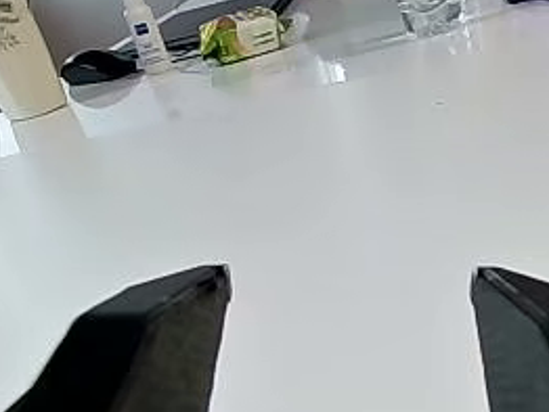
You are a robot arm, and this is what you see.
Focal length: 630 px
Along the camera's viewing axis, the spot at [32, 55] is 72.5 centimeters out.
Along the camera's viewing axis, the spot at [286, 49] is 74.0 centimeters out.
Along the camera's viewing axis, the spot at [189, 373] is 8.4 centimeters out.
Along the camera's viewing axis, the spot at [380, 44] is 61.7 centimeters out.
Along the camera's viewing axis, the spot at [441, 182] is 30.8 centimeters out.
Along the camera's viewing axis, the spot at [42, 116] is 76.4 centimeters out.
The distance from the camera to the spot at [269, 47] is 73.8 centimeters.
